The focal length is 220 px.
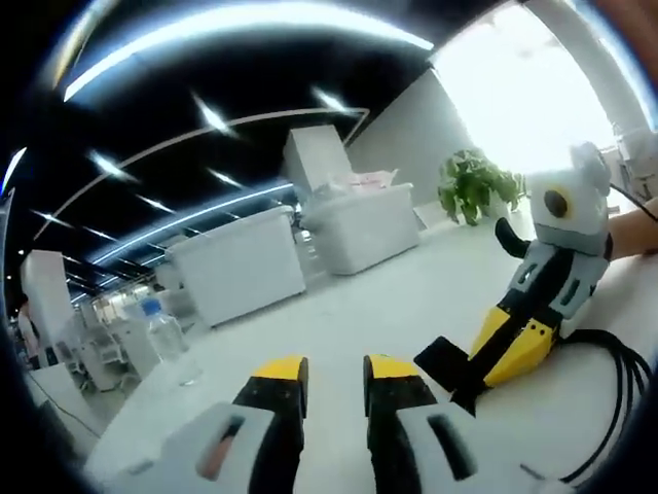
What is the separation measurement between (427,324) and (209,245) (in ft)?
1.873

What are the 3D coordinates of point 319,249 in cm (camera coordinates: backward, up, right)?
(-79.2, 0.6, -6.5)

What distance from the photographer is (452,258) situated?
470 millimetres

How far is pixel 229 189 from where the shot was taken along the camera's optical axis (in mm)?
4082

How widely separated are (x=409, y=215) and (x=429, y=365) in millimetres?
711

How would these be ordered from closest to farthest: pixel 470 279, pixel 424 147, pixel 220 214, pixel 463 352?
1. pixel 463 352
2. pixel 470 279
3. pixel 424 147
4. pixel 220 214

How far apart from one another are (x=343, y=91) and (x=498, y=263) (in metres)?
3.116

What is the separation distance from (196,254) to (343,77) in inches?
112.12

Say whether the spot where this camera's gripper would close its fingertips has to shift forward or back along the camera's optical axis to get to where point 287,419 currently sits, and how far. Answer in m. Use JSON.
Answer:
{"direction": "back", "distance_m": 0.070}

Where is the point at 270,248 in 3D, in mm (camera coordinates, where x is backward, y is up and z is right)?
(-623, 8, -196)

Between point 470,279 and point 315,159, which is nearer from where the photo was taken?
point 470,279

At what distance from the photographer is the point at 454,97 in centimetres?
182.4

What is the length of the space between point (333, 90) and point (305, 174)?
51.05 inches

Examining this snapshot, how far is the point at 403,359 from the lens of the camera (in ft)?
0.635

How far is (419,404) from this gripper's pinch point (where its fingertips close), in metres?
0.074

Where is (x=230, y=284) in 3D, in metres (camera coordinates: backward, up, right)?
(-0.578, -0.098, -0.312)

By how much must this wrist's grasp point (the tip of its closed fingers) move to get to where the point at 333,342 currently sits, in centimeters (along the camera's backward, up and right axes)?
(-16.6, -7.9, -0.2)

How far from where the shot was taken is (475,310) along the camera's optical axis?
0.723ft

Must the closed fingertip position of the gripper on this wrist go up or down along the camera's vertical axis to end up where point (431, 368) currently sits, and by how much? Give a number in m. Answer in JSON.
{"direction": "down", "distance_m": 0.043}

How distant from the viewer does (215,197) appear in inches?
159.11

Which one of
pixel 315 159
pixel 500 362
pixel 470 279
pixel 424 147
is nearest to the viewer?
pixel 500 362

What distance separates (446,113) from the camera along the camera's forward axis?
6.657ft

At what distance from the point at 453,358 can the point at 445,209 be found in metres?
0.869

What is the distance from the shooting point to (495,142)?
168.6 cm

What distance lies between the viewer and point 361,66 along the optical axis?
200.2cm

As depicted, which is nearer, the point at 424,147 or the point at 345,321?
the point at 345,321

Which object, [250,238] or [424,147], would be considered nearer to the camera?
[250,238]
